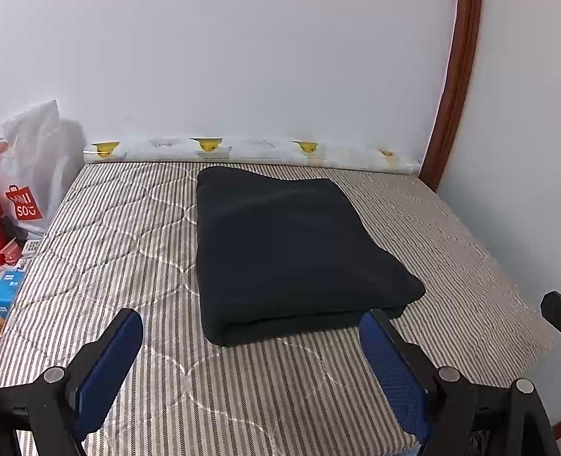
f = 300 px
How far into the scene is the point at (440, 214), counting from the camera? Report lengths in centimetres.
Somewhere near 67.2 centimetres.
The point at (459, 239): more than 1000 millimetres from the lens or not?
no
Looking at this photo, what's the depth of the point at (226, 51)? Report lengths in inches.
I'd say 22.4 inches.
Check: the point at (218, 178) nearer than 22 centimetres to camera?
no
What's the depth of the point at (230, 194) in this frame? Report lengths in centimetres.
That's 51.9 centimetres.
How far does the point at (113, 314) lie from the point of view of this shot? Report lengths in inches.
The point at (113, 314) sits about 12.1 inches away.
